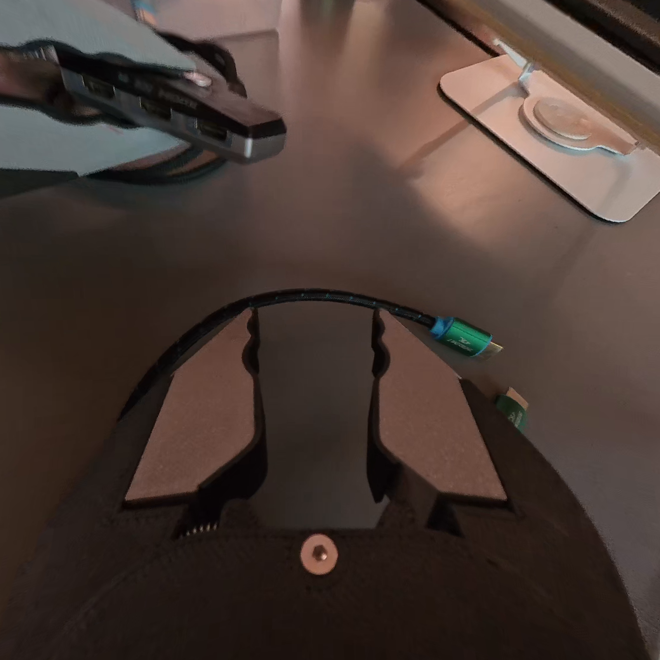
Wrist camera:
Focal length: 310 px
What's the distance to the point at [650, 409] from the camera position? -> Depth: 20.7 centimeters.
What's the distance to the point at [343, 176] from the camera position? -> Depth: 24.9 centimeters.
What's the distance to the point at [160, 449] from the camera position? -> Depth: 6.8 centimeters.
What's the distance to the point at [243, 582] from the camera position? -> Depth: 4.5 centimeters.
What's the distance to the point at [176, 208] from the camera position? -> Depth: 20.3 centimeters.
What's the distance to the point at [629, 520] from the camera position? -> Depth: 17.0 centimeters.
